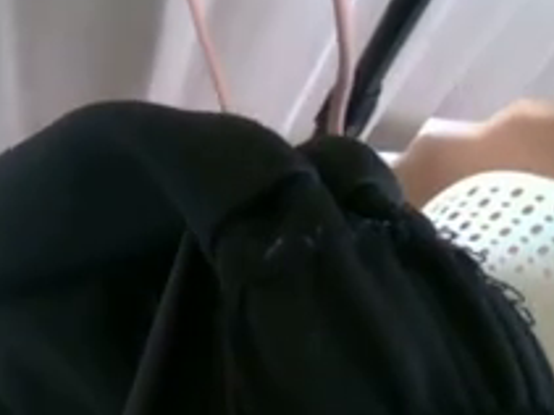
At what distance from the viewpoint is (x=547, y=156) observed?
170.8 cm

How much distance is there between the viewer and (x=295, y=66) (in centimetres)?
98.4

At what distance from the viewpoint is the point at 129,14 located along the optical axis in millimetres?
738

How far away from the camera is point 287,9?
0.900m

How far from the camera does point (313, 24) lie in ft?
3.015

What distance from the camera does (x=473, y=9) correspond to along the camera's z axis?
1.188m

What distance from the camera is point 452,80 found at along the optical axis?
1.417m

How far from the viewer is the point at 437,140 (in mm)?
1664

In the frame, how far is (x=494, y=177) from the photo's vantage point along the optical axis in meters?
1.241
